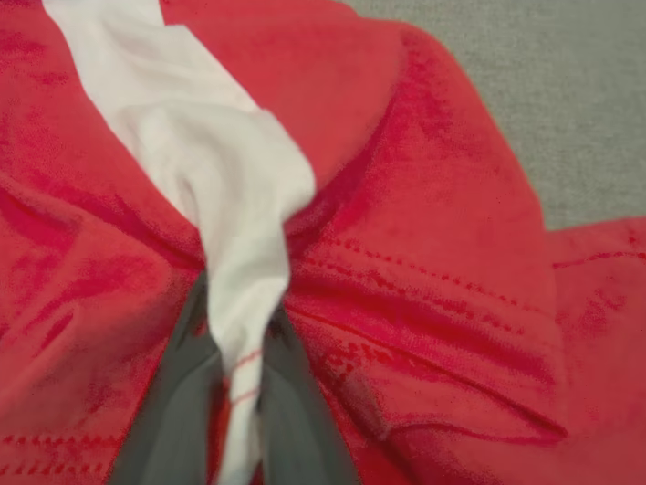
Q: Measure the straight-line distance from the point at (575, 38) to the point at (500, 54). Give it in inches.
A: 1.2 inches
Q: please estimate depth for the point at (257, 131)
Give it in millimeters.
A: 108 millimeters
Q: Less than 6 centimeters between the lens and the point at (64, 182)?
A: no
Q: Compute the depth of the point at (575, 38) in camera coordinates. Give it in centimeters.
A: 19.0 centimeters
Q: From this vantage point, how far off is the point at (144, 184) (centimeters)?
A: 10.6 centimeters
